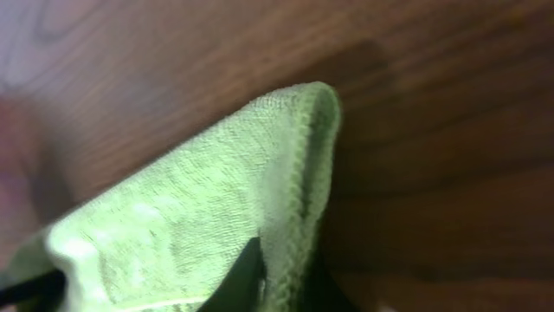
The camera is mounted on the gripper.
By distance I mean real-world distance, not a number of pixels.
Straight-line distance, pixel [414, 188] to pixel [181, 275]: 11 cm.
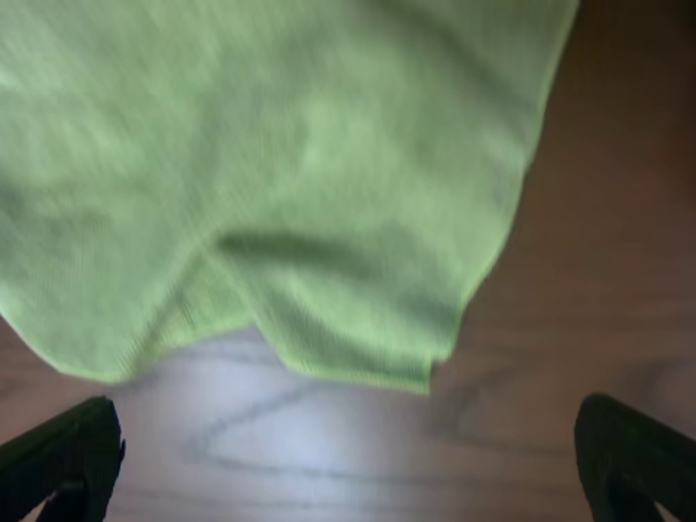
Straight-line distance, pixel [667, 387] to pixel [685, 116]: 13 cm.
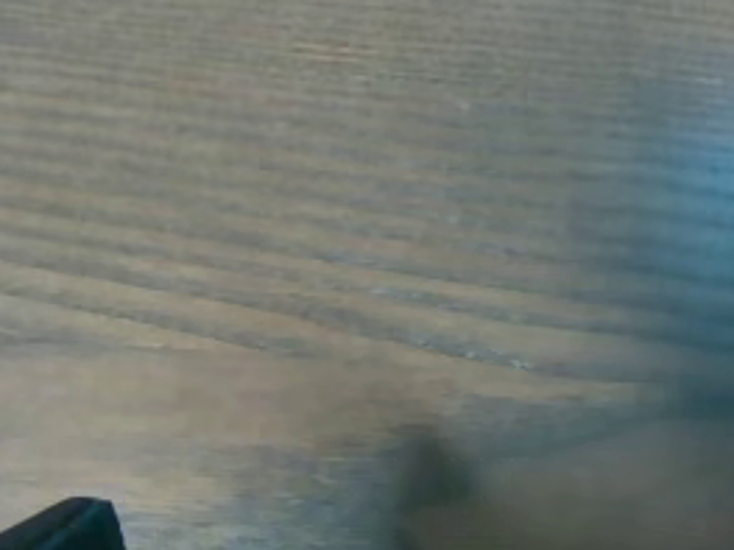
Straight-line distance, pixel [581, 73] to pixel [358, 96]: 5 cm.
